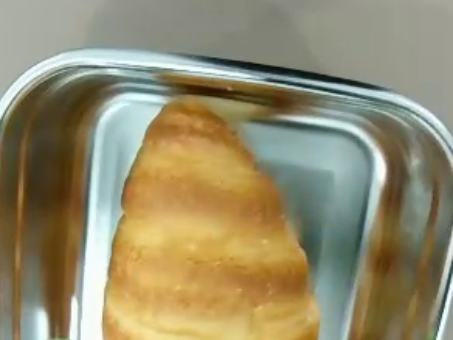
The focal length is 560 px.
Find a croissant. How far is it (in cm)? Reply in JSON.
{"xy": [210, 292], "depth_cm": 15.2}
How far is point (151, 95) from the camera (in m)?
0.182
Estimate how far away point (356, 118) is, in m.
0.178
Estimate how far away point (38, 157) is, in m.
0.163
